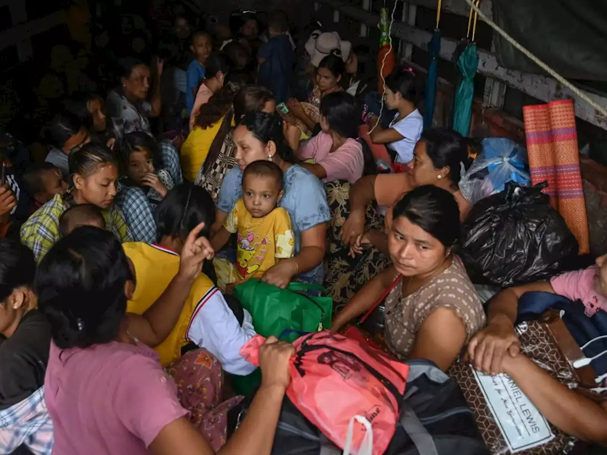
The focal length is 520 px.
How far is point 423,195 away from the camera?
2041 millimetres

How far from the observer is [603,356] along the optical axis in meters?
1.96

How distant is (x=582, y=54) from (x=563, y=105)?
51 cm

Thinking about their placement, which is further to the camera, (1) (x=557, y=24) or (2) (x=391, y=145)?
(2) (x=391, y=145)

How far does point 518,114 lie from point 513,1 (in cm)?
97

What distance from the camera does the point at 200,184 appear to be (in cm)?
360

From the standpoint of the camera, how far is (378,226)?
3.10 meters

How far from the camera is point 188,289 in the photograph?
2.04m

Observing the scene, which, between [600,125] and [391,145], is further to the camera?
[391,145]

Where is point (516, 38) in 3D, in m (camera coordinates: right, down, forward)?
(1.03, -0.92, 2.54)

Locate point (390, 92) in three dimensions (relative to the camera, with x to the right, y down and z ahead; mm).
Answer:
(688, -1070, 4131)

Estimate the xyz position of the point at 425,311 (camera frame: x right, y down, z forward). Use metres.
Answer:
(0.47, 0.32, 2.00)

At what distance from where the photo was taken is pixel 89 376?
137 cm

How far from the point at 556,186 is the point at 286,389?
1915mm

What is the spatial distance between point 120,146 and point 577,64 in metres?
3.04

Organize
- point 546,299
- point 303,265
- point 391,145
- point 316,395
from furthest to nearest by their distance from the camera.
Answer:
point 391,145, point 303,265, point 546,299, point 316,395

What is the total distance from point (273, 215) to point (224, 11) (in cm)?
935

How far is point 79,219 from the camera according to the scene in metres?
2.40

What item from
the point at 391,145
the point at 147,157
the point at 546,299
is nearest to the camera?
the point at 546,299

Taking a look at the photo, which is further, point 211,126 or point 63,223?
point 211,126

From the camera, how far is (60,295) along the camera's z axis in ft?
4.67

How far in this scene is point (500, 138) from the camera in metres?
3.02

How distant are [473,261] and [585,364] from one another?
75 centimetres
